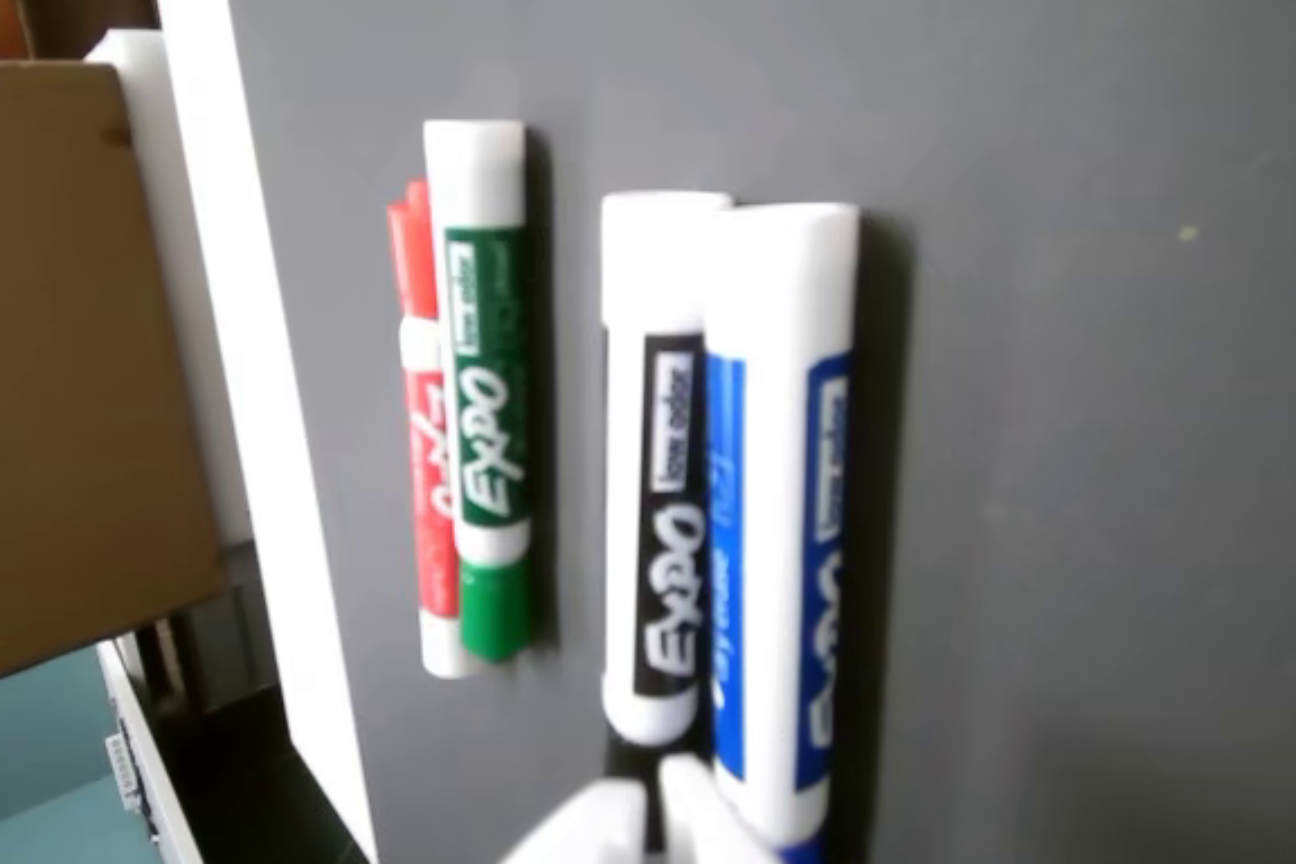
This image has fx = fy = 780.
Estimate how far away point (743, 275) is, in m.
0.092
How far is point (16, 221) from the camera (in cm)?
55.0
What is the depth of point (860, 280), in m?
0.101
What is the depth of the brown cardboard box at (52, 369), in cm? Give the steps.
Physical span ≈ 44.9 cm
Endpoints: (52, 64), (52, 658)
Apparent span = 658 - 64 = 594 px
Distance from the camera = focal length × physical span / apparent span = 780 × 44.9 / 594 = 59.0 cm
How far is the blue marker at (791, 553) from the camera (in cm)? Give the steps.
Physical span ≈ 1.7 cm
Endpoints: (711, 549), (842, 556)
Apparent span = √((842 - 711)² + (556 - 549)²) = 131 px
Distance from the camera = focal length × physical span / apparent span = 780 × 1.7 / 131 = 10.1 cm
